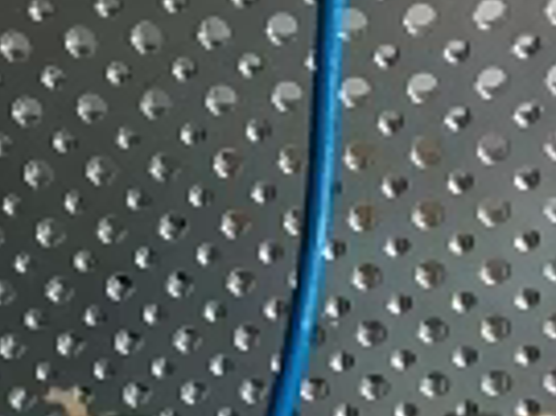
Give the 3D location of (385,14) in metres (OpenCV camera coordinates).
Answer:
(0.031, -0.055, 0.361)

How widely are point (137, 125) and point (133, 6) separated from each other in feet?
0.118

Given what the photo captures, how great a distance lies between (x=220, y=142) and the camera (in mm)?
380

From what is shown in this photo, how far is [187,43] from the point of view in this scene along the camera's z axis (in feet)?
1.212

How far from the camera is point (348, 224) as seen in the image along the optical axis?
385mm

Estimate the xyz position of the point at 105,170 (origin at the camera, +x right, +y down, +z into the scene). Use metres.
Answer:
(-0.054, -0.011, 0.391)

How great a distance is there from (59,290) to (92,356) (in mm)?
25

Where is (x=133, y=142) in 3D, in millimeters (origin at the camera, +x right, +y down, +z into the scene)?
(-44, -20, 385)

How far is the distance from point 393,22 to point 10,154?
0.408 feet

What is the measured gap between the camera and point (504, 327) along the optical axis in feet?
1.303

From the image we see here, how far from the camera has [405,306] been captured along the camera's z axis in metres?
0.398

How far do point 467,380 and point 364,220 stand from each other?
65mm

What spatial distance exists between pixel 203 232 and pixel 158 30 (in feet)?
0.211

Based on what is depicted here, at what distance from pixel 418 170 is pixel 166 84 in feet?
0.263

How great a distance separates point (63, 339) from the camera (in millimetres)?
412

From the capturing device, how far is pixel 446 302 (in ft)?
1.288

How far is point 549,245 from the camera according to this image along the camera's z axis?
383mm

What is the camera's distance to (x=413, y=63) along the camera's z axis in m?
0.366
